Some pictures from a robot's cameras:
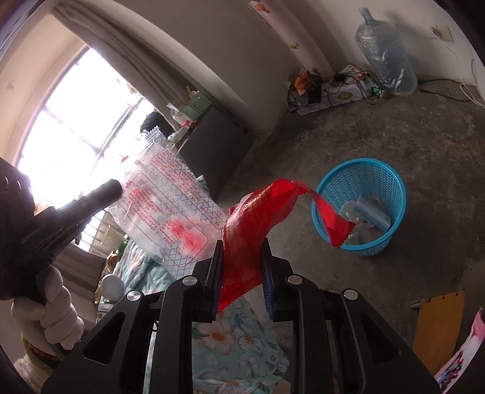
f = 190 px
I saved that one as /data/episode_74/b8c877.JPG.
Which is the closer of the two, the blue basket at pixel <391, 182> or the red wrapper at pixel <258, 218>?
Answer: the red wrapper
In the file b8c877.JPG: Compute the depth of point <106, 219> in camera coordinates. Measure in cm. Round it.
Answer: 211 cm
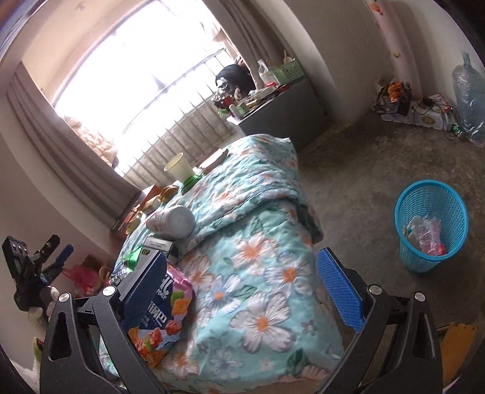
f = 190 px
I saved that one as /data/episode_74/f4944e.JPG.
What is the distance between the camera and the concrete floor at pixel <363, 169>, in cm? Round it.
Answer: 79 cm
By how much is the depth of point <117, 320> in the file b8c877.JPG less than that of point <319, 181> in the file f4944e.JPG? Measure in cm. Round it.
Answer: 89 cm
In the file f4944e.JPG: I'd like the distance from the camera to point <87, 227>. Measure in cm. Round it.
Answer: 116 cm
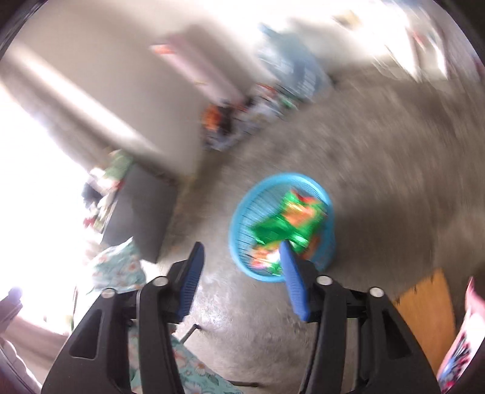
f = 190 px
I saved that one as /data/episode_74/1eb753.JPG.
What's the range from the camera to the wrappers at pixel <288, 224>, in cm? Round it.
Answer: 41 cm
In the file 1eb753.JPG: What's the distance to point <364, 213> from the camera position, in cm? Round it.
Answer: 47 cm
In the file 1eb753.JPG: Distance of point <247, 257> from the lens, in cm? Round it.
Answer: 44 cm
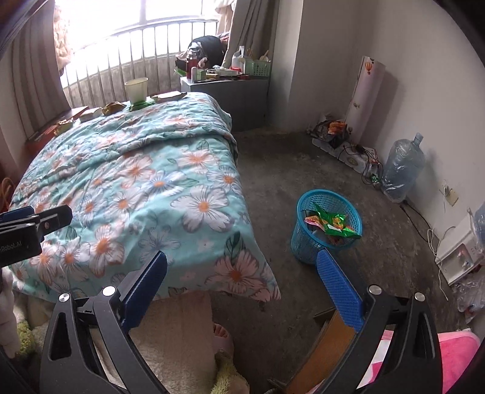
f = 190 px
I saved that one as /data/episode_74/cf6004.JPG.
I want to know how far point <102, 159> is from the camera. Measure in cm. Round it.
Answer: 28 cm
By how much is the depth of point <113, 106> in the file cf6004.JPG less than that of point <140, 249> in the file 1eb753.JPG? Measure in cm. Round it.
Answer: 61 cm
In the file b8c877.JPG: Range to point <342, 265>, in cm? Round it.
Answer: 52 cm
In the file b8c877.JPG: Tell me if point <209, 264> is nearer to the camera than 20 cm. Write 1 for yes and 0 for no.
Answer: 1
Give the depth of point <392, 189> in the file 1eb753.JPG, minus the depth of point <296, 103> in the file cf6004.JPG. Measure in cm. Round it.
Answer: -82 cm
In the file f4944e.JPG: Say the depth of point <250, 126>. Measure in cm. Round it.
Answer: 106 cm
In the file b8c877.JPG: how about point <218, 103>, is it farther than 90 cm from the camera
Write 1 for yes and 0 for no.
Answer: 1
